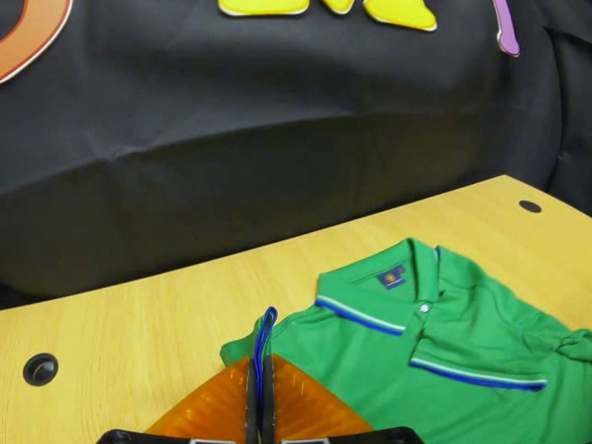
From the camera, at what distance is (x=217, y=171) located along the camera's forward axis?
13.21 inches

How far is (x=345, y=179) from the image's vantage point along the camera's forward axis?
41.2cm

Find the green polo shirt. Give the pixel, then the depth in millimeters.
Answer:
(470, 400), 175 millimeters

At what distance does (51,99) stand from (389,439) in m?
0.403

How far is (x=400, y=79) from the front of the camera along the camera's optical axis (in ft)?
1.194

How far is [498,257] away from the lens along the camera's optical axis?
0.337 metres

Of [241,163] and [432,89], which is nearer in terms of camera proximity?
[241,163]

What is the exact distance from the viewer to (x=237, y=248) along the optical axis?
39.7cm

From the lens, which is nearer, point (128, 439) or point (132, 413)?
point (128, 439)

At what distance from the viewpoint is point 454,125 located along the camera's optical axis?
0.442 m

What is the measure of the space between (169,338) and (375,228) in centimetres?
32.5

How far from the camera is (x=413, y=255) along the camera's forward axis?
361 millimetres

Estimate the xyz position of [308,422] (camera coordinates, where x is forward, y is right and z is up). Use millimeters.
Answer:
(78, 6, -75)

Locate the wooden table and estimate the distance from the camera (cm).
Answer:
(118, 355), 23.4 cm

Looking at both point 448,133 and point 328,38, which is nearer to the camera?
point 328,38

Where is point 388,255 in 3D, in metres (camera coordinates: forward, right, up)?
(0.362, 0.119, -0.047)

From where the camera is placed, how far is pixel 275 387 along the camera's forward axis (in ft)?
0.341

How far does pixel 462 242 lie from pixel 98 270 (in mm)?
506

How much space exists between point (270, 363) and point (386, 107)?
1.272 ft
